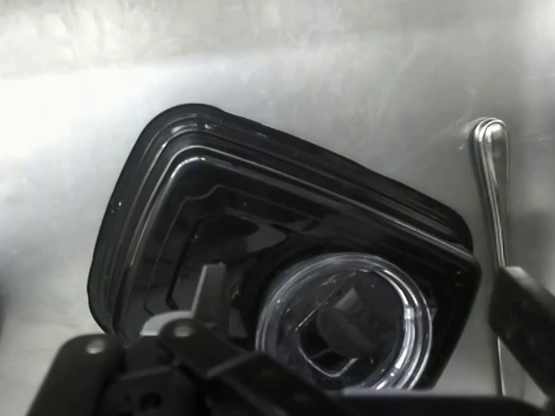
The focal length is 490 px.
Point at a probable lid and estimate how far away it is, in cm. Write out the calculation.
Location: (343, 327)
Opposite edges: (259, 321), (430, 321)
Span in pixels = 430 - 259 = 171 px
True span ≈ 9.8 cm
Distance from the camera = focal length · true span / span in pixels = 490 · 9.8 / 171 = 28.1 cm
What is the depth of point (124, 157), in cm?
26.5
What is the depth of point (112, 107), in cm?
25.7
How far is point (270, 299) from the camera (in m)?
0.262
